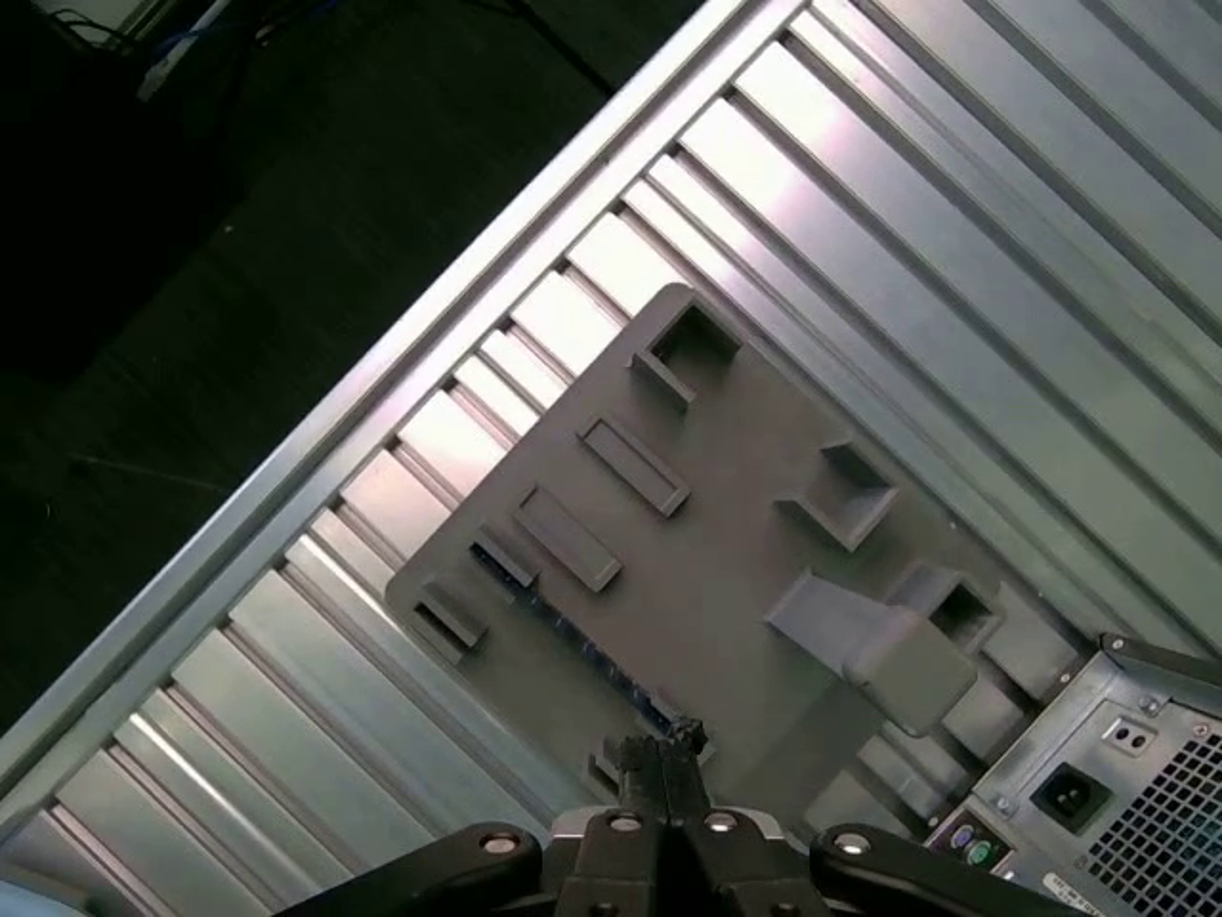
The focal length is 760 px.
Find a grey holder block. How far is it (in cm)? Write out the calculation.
Location: (884, 648)
Opposite edges: (846, 679), (903, 608)
Apparent span = sqrt((903 - 846)**2 + (679 - 608)**2) = 91 px
True span ~ 2.8 cm
Distance = focal length * true span / apparent span = 760 * 2.8 / 91 = 23.4 cm
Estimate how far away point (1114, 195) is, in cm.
37.0
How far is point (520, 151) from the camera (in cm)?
117.9
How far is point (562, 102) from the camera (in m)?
1.182
